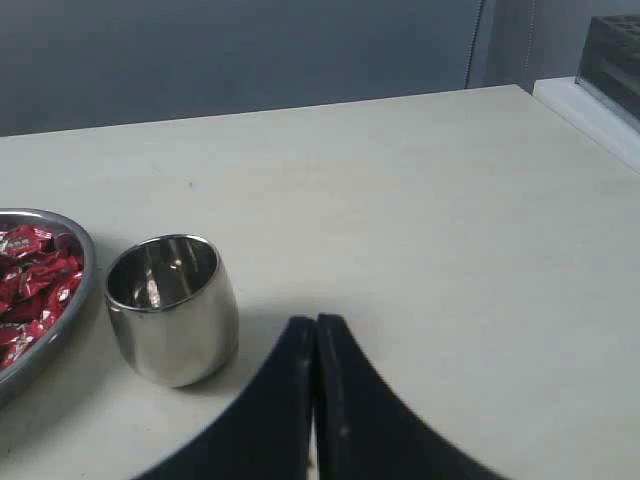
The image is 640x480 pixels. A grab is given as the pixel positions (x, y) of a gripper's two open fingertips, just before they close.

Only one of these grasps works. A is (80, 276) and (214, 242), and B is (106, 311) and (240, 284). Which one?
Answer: B

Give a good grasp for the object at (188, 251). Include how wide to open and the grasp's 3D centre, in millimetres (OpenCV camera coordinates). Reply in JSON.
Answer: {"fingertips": [[95, 331], [243, 283]], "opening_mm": 90, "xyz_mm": [-89, 54, 304]}

